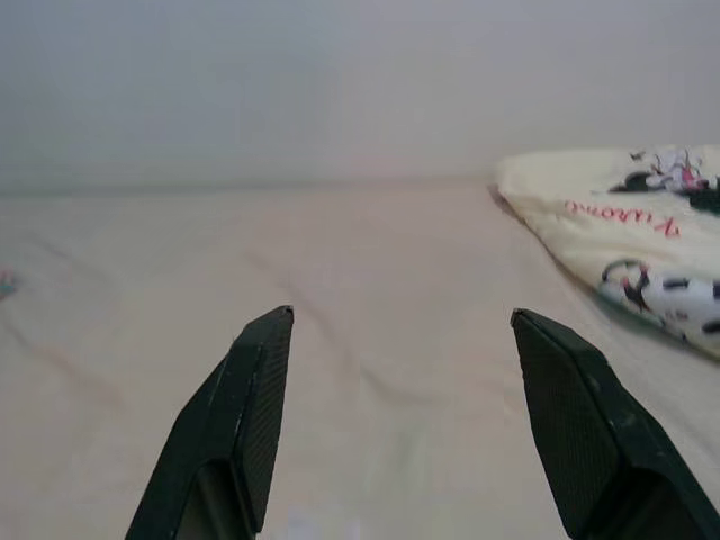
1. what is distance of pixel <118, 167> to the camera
89.9 cm
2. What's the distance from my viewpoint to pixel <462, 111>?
88.3 cm
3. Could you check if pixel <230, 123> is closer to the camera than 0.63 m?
no
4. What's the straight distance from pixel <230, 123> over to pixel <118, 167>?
24.2 cm
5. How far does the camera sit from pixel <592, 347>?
8.6 cm
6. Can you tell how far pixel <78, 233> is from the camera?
78.2 cm
